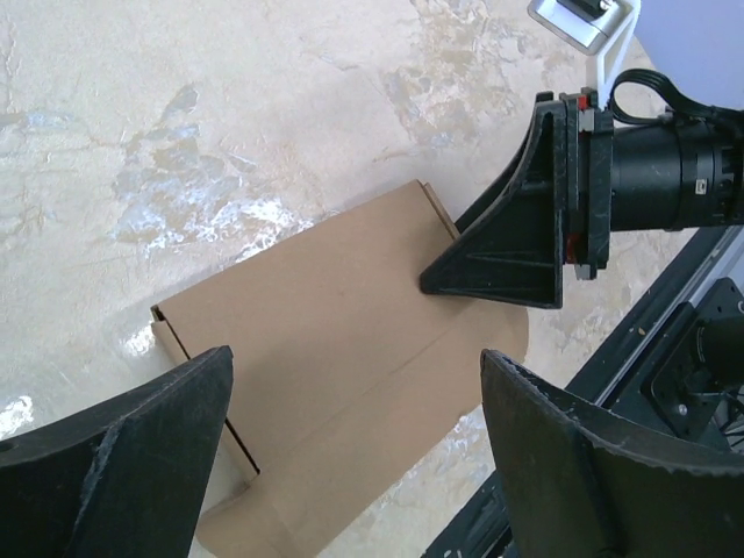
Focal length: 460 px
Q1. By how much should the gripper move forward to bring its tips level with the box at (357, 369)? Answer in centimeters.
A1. Approx. 4.8 cm

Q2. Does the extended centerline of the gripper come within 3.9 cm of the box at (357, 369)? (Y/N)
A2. N

